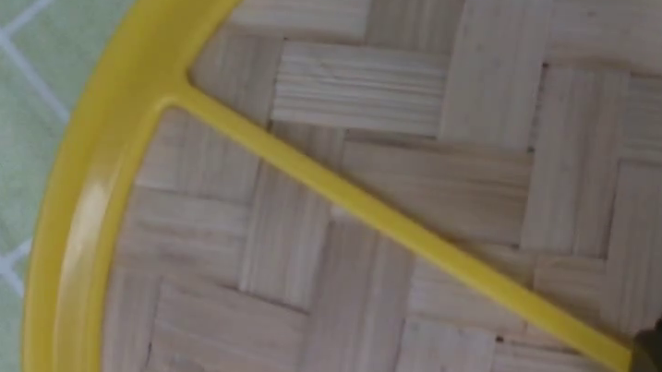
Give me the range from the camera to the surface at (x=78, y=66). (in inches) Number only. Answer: 9.2
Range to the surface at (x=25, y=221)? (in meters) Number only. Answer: 0.235
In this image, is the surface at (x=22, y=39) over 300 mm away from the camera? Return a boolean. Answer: False
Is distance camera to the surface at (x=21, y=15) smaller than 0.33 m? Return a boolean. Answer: True
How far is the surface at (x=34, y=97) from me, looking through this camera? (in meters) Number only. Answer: 0.237
